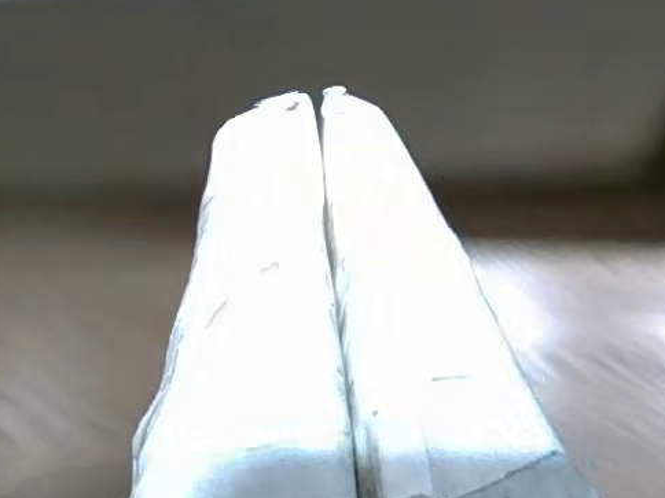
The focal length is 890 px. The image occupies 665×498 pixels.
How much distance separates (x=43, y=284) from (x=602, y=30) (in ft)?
2.44

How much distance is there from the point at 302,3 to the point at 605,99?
311mm

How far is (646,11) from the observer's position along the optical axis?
0.61m

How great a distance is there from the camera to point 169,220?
3.573 ft

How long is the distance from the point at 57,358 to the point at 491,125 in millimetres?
593

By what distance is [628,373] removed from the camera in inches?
39.28

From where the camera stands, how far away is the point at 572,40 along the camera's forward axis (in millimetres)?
652

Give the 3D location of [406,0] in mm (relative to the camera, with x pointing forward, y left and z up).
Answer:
(585, -47, 165)

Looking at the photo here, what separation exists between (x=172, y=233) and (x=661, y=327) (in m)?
0.56

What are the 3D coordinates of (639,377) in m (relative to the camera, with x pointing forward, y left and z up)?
(0.996, -0.322, -0.135)

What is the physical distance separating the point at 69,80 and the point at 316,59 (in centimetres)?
20.8

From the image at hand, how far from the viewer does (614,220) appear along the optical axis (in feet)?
3.39

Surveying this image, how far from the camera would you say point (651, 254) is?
3.356 ft

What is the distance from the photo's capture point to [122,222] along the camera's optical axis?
1.10 metres

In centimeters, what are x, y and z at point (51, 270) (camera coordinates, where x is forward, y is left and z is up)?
(109.5, 35.7, -2.8)

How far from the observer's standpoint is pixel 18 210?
111.1 centimetres

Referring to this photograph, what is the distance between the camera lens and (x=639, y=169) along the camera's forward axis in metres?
1.04

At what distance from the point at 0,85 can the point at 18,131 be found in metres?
0.12
